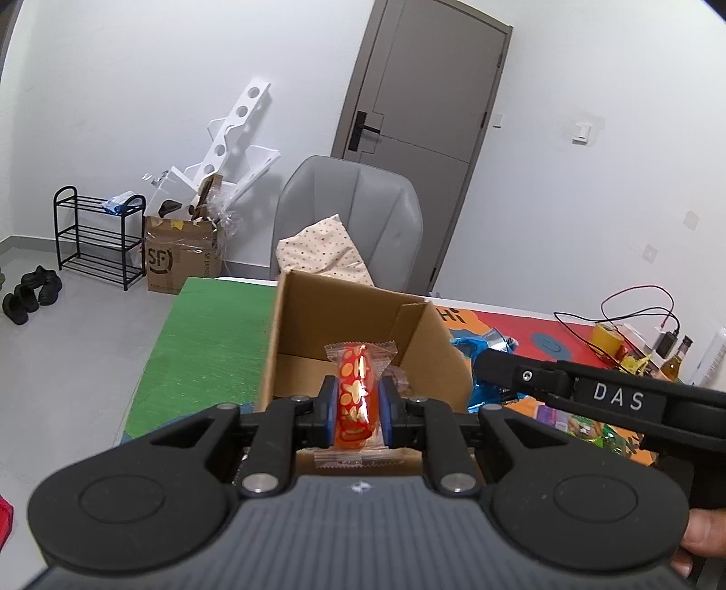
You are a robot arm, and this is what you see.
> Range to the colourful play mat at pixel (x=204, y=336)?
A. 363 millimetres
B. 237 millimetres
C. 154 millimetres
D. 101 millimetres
A. 363 millimetres
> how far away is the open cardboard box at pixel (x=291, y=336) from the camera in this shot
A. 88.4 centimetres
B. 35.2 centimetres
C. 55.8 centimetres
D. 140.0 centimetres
B. 35.2 centimetres
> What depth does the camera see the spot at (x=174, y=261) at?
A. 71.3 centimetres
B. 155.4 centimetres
B. 155.4 centimetres
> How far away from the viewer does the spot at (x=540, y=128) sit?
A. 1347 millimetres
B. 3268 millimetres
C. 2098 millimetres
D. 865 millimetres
A. 1347 millimetres
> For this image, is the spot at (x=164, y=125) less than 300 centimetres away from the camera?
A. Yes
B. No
A. Yes
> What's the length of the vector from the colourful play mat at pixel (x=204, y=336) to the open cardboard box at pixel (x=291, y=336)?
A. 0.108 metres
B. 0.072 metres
A. 0.108 metres
